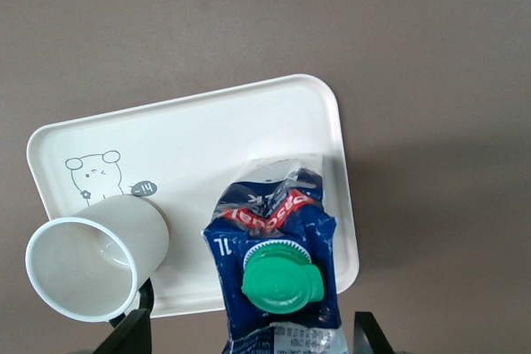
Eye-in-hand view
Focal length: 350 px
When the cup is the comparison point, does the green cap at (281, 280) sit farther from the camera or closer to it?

closer

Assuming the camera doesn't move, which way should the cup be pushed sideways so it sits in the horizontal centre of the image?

right

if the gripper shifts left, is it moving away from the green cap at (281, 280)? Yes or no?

Yes

